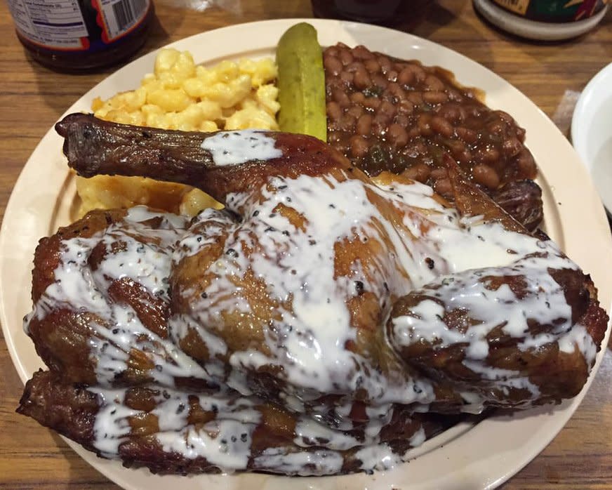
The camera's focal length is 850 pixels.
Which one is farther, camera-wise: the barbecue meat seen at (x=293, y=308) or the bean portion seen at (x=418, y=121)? the bean portion
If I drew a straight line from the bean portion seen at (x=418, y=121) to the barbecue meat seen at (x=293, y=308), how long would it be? roughly 0.158 m
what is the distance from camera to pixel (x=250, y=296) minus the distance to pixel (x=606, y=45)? roughly -0.206 m
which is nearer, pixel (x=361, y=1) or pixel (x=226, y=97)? pixel (x=226, y=97)
